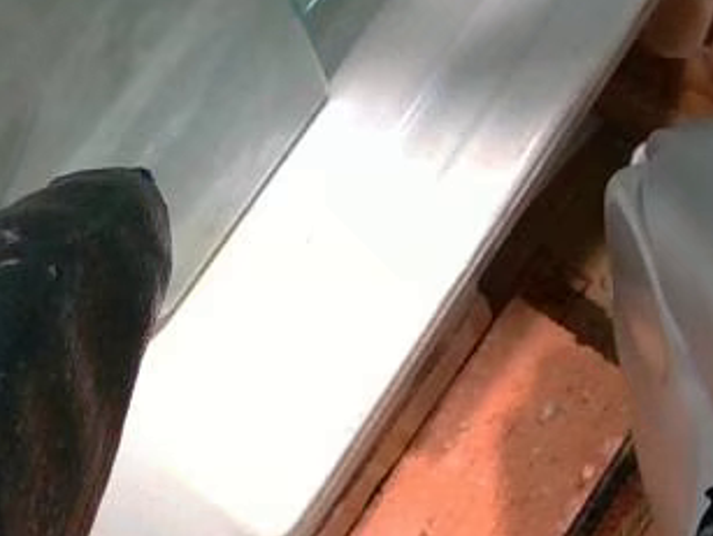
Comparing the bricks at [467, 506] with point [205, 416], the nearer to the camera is point [205, 416].
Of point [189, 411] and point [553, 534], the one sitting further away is point [553, 534].
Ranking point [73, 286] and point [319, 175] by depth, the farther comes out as point [319, 175].
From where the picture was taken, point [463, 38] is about 14.4 inches away.
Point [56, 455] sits 3.0 inches from the camera.
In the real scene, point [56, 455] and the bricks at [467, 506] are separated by 17.3 inches, point to point.
